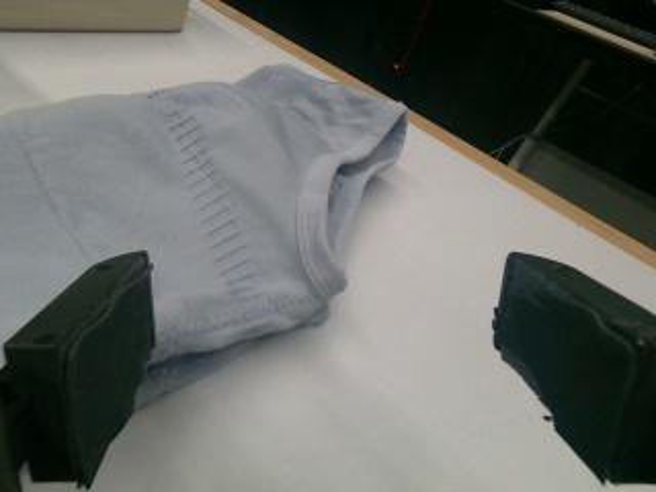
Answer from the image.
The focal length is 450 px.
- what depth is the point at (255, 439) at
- around 15.5 centimeters
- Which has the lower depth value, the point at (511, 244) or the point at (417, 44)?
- the point at (511, 244)
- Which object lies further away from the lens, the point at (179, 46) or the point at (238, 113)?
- the point at (179, 46)
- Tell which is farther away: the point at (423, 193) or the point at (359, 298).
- the point at (423, 193)
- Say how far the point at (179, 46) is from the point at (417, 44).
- around 176.2 centimeters
